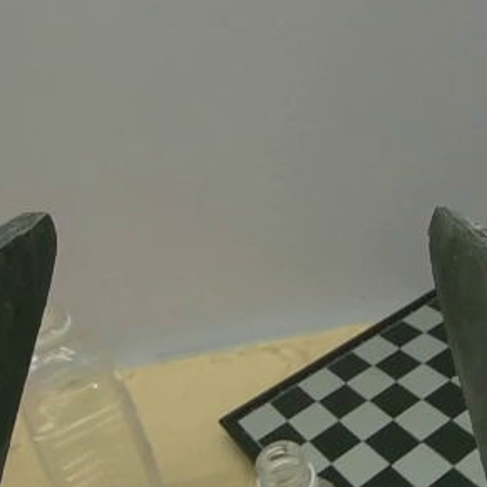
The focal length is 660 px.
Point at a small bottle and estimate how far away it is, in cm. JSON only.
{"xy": [81, 415], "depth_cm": 49.4}
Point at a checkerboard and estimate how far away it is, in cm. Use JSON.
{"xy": [377, 412], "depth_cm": 60.4}
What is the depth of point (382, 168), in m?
0.74
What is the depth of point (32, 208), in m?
0.77
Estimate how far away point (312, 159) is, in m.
0.74
